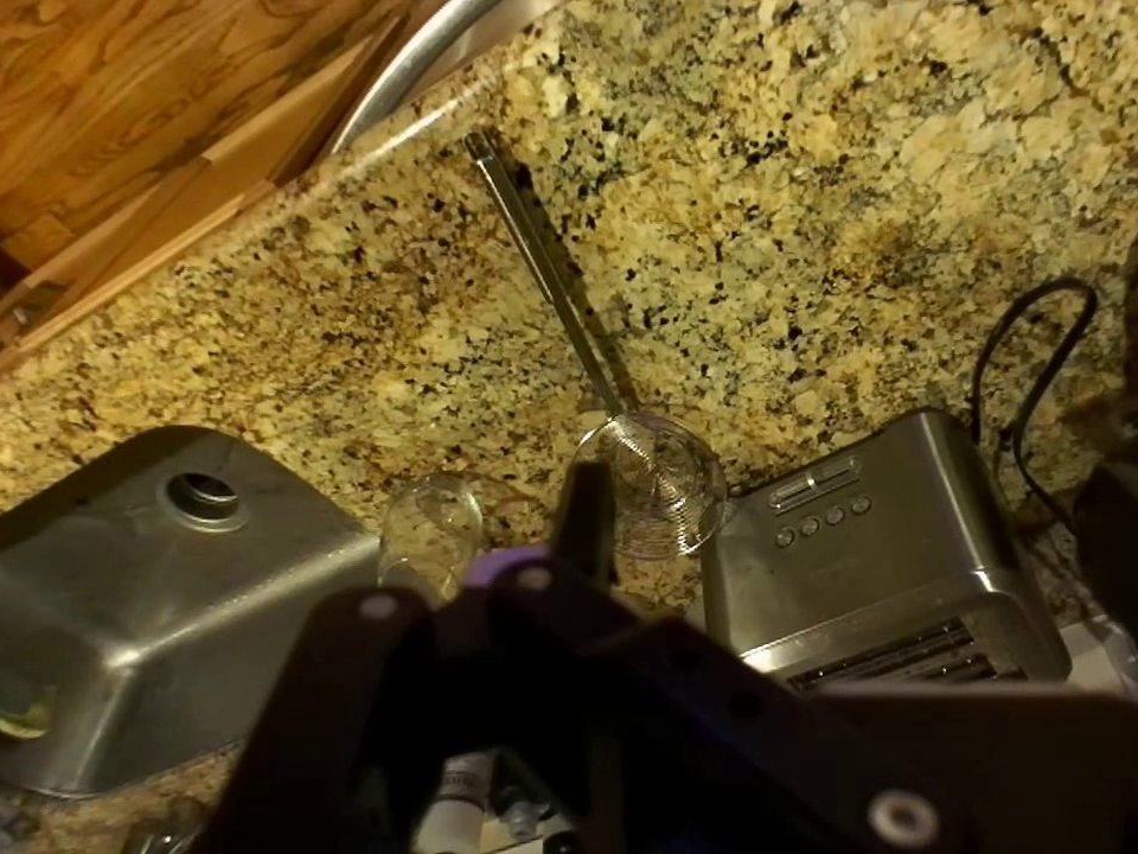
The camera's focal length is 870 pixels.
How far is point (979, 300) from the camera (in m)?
0.70
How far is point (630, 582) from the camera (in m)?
0.91
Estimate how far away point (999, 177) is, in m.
0.64
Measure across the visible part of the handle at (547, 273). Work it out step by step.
Actual size ≈ 25.4 cm
Endpoints: (475, 132), (619, 413)
Apparent size = sqrt((619 - 475)^2 + (413 - 132)^2) = 316 px
